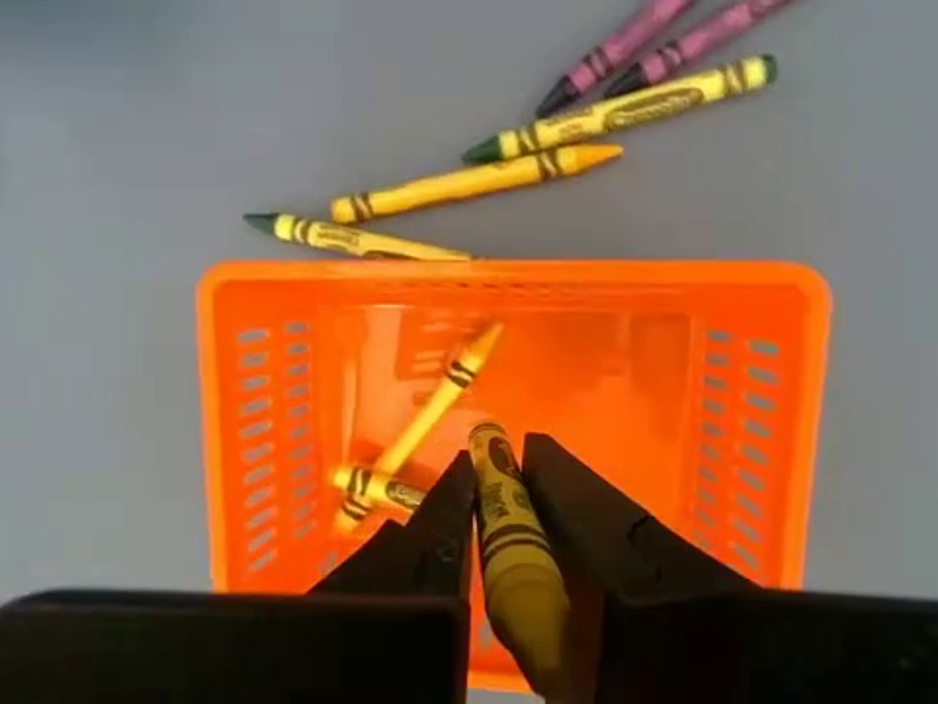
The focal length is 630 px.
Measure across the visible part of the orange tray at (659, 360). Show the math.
Actual size ≈ 15.1 cm
Edges: (206, 427), (818, 422)
Size in pixels = √((818 − 206)² + (427 − 422)²) = 612 px
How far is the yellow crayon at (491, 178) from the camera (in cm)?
19.6
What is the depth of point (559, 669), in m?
0.07
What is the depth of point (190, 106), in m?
0.22
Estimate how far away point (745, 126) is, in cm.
18.8
